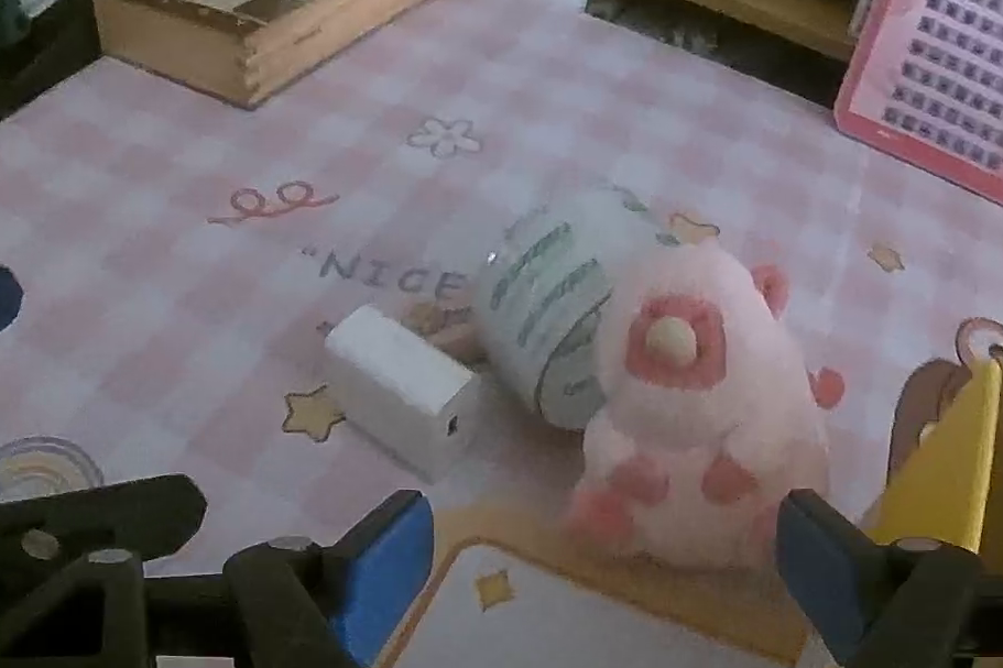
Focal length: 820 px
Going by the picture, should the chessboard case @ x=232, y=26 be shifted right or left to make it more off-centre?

left

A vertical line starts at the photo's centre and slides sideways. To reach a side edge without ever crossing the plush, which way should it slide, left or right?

left

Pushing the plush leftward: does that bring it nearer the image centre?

yes

